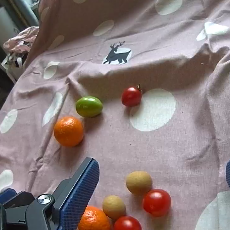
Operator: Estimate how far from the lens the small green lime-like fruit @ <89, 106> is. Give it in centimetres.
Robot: 29.9
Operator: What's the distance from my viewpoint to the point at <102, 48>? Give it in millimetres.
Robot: 444
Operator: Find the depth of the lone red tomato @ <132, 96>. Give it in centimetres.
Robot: 27.7
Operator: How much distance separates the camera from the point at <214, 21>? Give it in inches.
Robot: 11.9
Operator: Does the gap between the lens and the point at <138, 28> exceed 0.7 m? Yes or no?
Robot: No.
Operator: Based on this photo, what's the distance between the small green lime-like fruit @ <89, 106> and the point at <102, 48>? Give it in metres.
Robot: 0.204
